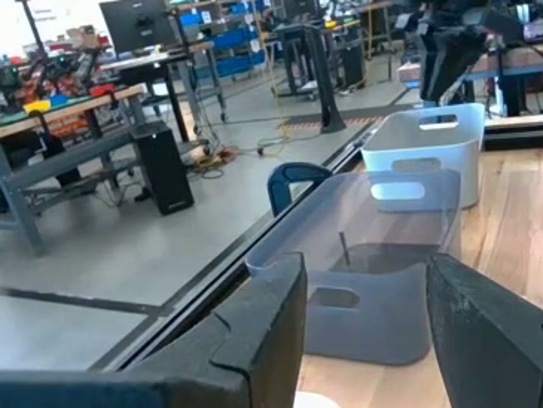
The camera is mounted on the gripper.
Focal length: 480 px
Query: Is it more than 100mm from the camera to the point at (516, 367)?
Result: no
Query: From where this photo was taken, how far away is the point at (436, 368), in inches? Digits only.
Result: 13
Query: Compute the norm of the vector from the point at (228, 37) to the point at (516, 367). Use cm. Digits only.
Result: 541
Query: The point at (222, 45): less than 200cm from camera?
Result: no
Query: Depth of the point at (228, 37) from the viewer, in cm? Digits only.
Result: 515
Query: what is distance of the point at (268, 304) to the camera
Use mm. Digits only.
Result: 78
